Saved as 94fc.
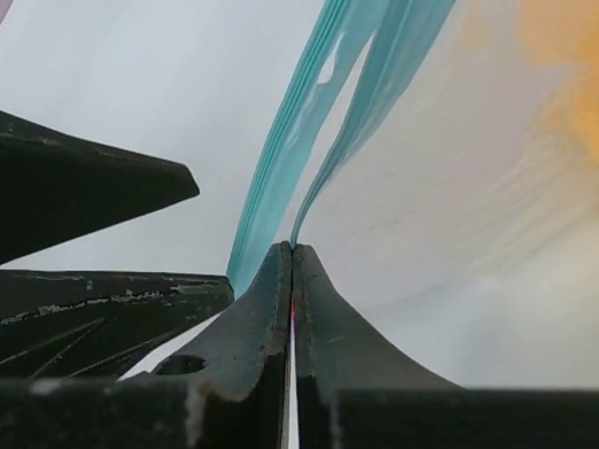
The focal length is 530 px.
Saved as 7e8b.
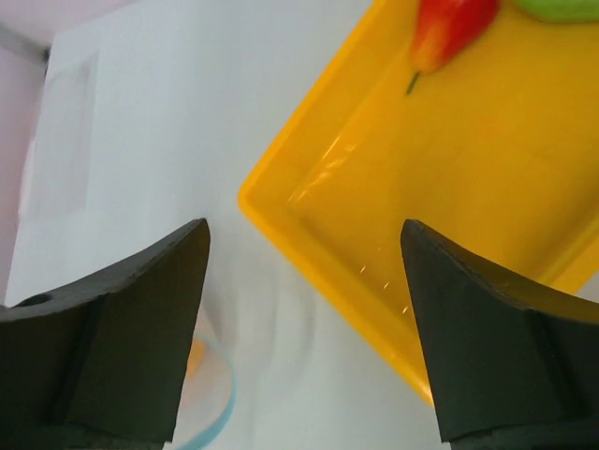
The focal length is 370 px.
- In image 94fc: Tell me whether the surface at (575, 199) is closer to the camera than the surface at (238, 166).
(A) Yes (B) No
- (A) Yes
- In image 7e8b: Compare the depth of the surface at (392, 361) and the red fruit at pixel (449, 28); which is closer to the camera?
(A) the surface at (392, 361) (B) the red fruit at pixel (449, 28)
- (A) the surface at (392, 361)
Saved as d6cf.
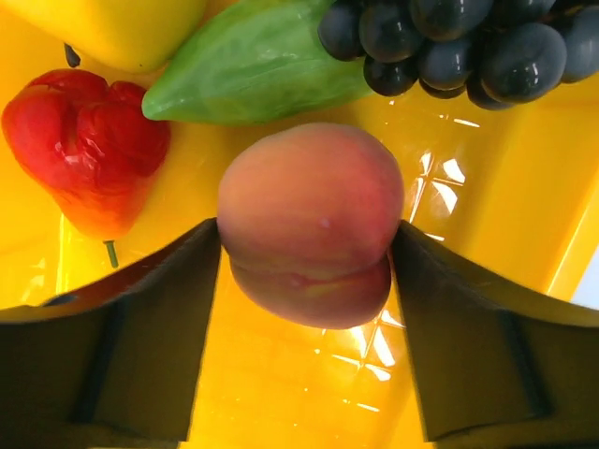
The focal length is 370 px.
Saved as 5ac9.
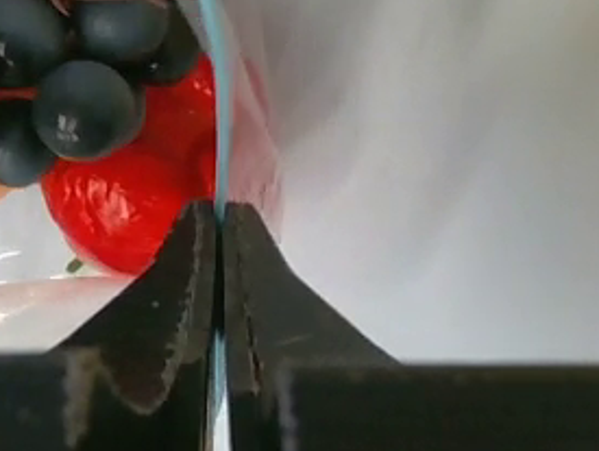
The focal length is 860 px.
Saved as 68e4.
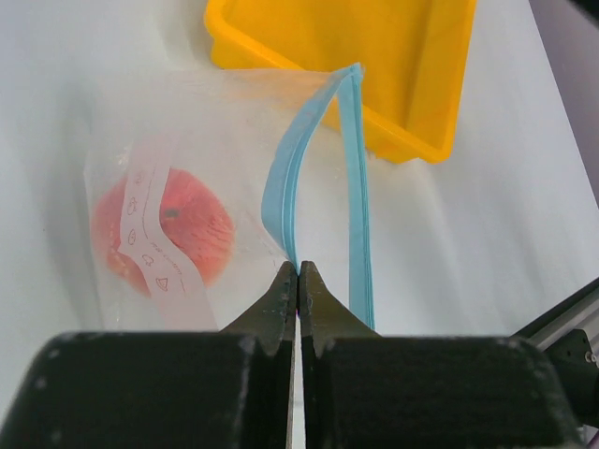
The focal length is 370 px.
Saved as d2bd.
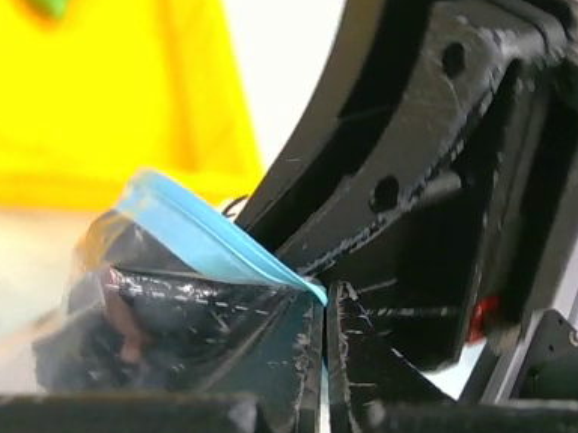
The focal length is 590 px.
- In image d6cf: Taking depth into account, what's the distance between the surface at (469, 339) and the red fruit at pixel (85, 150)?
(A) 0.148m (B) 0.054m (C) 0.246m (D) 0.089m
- (A) 0.148m
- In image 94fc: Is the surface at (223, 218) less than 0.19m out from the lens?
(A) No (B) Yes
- (A) No
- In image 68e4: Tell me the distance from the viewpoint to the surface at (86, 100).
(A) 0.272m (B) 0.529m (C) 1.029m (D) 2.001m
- (A) 0.272m
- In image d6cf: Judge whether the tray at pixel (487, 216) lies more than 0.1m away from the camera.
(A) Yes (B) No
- (A) Yes
